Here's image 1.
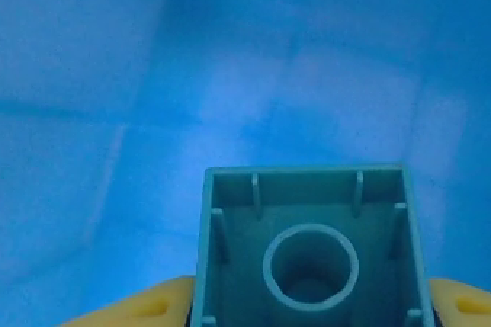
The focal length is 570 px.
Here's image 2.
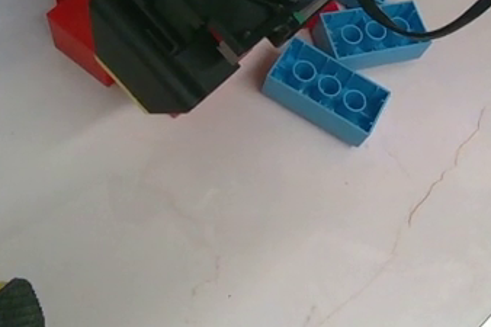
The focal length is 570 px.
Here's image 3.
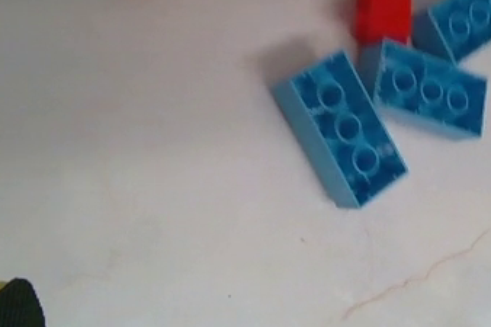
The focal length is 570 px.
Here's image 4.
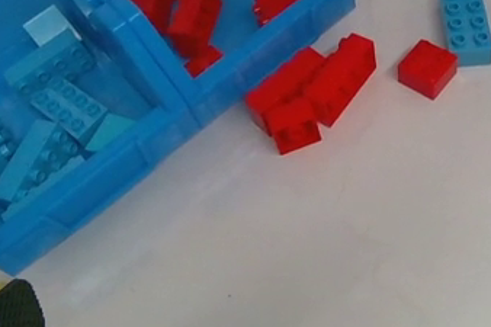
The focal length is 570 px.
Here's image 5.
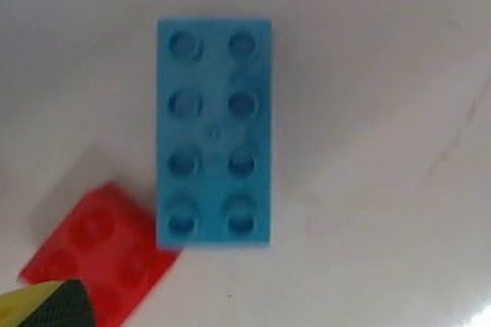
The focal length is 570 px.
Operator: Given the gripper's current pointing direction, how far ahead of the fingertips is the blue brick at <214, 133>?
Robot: Around 6.9 centimetres.
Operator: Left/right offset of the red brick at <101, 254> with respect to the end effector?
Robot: Left by 5.9 centimetres.
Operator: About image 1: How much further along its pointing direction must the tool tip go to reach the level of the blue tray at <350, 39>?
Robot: Around 9.3 centimetres.
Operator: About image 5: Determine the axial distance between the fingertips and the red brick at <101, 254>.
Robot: Around 5.2 centimetres.
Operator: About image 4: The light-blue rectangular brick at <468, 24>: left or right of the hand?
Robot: Right.
